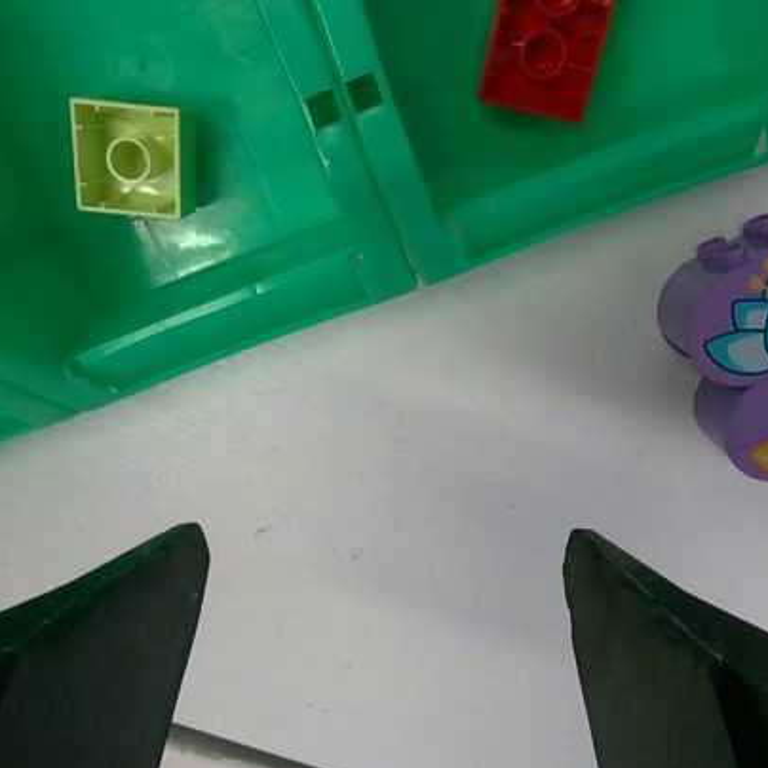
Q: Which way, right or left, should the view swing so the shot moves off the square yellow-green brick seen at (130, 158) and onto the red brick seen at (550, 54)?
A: right
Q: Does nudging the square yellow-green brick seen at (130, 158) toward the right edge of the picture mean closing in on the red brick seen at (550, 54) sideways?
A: yes
